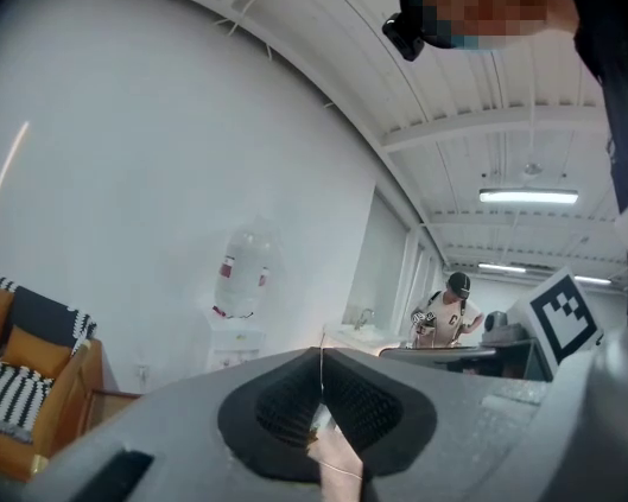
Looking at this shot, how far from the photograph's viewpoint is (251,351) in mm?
824

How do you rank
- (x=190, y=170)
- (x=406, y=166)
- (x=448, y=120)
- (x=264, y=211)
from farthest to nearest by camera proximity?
(x=406, y=166), (x=448, y=120), (x=264, y=211), (x=190, y=170)

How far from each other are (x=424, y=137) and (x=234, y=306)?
7.060 ft

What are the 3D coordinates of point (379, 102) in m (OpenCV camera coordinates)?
(0.631, -1.493, 1.452)

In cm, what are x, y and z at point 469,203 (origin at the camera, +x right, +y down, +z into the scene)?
(253.2, -81.9, 233.9)

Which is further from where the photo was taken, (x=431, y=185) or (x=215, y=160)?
(x=431, y=185)

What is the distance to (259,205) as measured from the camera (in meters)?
1.125

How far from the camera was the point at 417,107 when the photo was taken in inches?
52.61

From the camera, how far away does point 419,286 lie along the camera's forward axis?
3498mm

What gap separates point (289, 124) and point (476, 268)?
20.323ft

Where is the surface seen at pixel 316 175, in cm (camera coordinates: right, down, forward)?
(1.7, -62.6, 142.3)

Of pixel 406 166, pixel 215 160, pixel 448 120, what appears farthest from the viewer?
pixel 406 166

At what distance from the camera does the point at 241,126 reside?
1005 millimetres

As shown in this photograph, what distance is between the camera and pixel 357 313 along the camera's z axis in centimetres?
215.5

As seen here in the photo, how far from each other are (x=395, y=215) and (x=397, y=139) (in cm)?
140.1

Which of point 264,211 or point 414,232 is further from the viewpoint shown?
point 414,232

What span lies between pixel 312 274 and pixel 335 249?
1.093ft

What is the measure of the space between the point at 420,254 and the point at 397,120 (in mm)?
2889

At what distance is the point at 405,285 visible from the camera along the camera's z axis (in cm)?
298.8

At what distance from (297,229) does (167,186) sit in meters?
0.863

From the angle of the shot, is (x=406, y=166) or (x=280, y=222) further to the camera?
(x=406, y=166)

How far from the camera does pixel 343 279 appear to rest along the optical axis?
1.710m

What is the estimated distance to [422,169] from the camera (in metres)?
2.129
